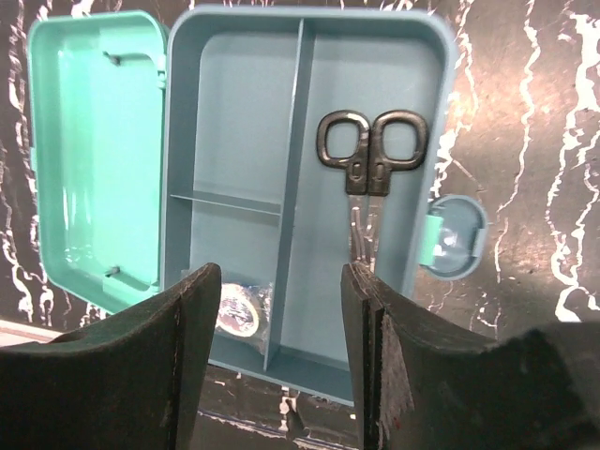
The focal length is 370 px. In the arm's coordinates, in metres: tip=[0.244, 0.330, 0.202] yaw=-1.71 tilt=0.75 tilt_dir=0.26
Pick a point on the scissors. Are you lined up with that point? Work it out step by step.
Scissors: pixel (369, 168)
Going straight down, the gripper lands at: (330, 229)
Gap right in the image ≈ 0.023 m
Gap up in the image ≈ 0.038 m
Image right, in the arm's axes = (cos(yaw), sin(yaw)) = (cos(-1.71), sin(-1.71)) = (-0.139, -0.990)
Image up, in the arm's axes = (-sin(yaw), cos(yaw)) = (0.990, -0.139)
Move = gap right · image right + gap up · image up = 0.023 · (-0.139, -0.990) + 0.038 · (0.990, -0.139) = (0.034, -0.028) m
Goal = tip + move = (0.244, 0.330) + (0.034, -0.028) = (0.278, 0.302) m
Distance to move = √(0.034² + (-0.028)²) = 0.044 m
Lined up (within 0.02 m)? 0.044 ≥ 0.02, so no
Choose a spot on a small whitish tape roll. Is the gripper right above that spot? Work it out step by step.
Small whitish tape roll: pixel (238, 319)
Going straight down, the gripper lands at: (330, 229)
Gap right in the image ≈ -0.057 m
Gap up in the image ≈ -0.061 m
Image right, in the arm's axes = (cos(yaw), sin(yaw)) = (cos(-1.71), sin(-1.71)) = (-0.139, -0.990)
Image up, in the arm's axes = (-sin(yaw), cos(yaw)) = (0.990, -0.139)
Move = gap right · image right + gap up · image up = -0.057 · (-0.139, -0.990) + (-0.061) · (0.990, -0.139) = (-0.052, 0.065) m
Goal = tip + move = (0.244, 0.330) + (-0.052, 0.065) = (0.192, 0.395) m
Distance to move = √((-0.052)² + 0.065²) = 0.083 m
Lined up (within 0.02 m)? 0.083 ≥ 0.02, so no
